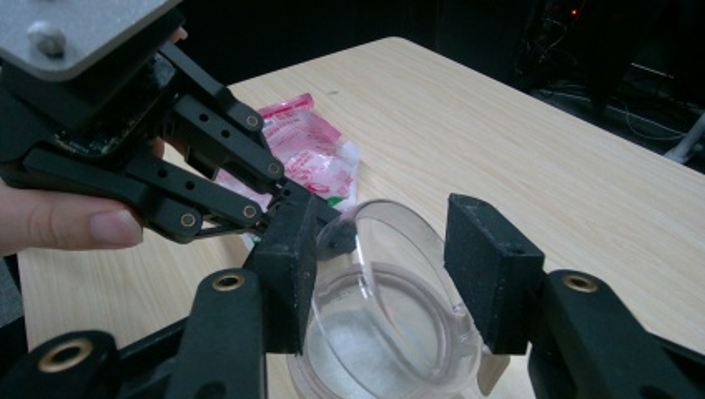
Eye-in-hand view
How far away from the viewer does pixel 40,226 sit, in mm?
118 mm
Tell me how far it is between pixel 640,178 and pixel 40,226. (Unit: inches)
19.4 in
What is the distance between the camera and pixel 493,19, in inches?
54.4 in
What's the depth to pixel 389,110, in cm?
47.5 cm
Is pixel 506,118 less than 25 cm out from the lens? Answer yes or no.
no
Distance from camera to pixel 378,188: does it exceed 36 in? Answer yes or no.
no
